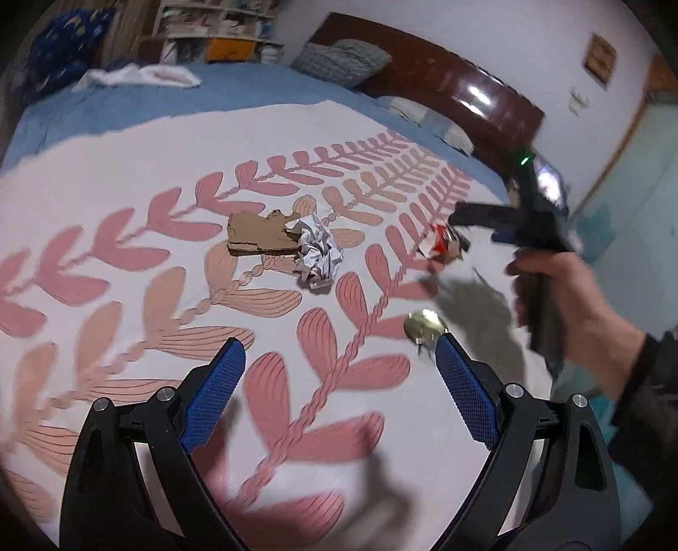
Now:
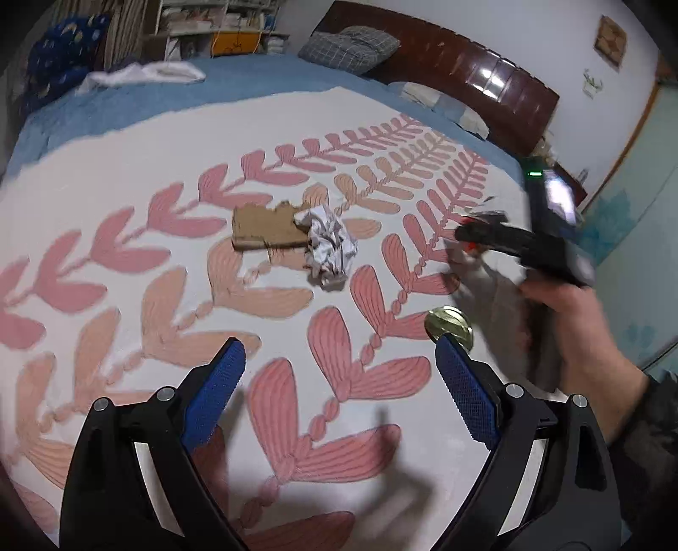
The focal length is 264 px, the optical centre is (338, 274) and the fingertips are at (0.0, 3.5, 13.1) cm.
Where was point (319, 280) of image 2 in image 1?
[307, 284]
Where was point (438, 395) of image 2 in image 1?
[418, 387]
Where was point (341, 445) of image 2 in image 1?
[329, 431]
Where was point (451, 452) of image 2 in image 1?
[435, 440]
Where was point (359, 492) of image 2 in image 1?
[348, 473]
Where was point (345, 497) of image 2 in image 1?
[334, 479]
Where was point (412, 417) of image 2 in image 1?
[395, 406]
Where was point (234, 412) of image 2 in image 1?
[232, 404]
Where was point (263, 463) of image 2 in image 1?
[259, 445]
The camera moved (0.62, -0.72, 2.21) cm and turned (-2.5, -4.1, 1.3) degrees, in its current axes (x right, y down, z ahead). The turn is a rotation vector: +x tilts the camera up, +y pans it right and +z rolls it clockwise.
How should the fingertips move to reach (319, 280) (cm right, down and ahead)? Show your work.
Match in image 1: (307, 284)
Lens distortion: small
With the camera's turn undone = (307, 284) rotated by (2.5, 4.1, -1.3) degrees = (326, 273)
Parallax in x = 326 - 319 = 7 px, too small to triangulate
Depth ≈ 23.7 cm
Right of the camera = (x - centre x) * depth / focal length = (319 - 338) * 23.7 / 264 = -1.7 cm
Down from the camera = (y - centre y) * depth / focal length = (280 - 274) * 23.7 / 264 = 0.5 cm
Offset = (right, down, depth) - fingertips = (-1.7, 0.5, 23.7) - (0.0, 3.5, 13.1) = (-1.7, -3.0, 10.6) cm
Between the fingers? no
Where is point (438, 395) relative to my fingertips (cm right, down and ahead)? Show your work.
Match in image 1: (418, 387)
Lens distortion: too large to triangulate
Depth ≈ 18.7 cm
Right of the camera ≈ 8.2 cm
Down from the camera ≈ 9.8 cm
Offset = (right, down, depth) - fingertips = (8.2, 9.8, 18.7) - (0.0, 3.5, 13.1) = (8.2, 6.3, 5.6) cm
Between the fingers? no
